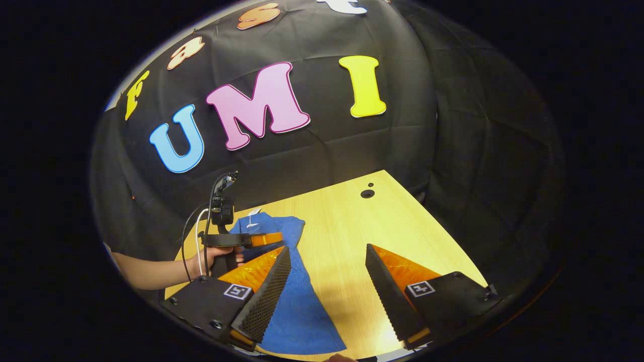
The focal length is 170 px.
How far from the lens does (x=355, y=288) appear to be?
273 mm

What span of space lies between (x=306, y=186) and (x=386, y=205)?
36.2cm

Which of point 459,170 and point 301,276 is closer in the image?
point 301,276

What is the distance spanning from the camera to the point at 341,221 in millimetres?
505

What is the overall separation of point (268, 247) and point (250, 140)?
440mm

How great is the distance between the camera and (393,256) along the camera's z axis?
0.114 m

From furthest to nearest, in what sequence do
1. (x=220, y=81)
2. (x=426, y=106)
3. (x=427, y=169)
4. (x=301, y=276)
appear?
(x=427, y=169) → (x=426, y=106) → (x=220, y=81) → (x=301, y=276)

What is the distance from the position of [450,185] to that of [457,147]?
0.724ft

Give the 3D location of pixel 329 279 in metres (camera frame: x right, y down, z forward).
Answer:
(0.012, 0.248, 0.316)

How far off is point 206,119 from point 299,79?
40.2cm

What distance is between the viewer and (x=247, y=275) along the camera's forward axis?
0.291ft

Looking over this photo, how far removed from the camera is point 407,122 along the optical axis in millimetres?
585

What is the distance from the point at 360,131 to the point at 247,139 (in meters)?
0.443

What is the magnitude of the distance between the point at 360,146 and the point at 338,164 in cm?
13.0

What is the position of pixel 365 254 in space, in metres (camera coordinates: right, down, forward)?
(0.103, 0.195, 0.358)

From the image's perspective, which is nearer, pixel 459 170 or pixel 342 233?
pixel 342 233

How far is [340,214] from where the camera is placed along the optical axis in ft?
1.781

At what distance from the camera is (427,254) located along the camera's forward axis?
1.000ft

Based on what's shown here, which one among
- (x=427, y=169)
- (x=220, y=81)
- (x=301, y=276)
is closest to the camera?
(x=301, y=276)

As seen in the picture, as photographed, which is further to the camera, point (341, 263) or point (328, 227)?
point (328, 227)

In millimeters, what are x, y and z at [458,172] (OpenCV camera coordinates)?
(622, -66, 550)

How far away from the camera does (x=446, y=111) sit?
0.491 m

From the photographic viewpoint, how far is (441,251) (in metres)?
0.294
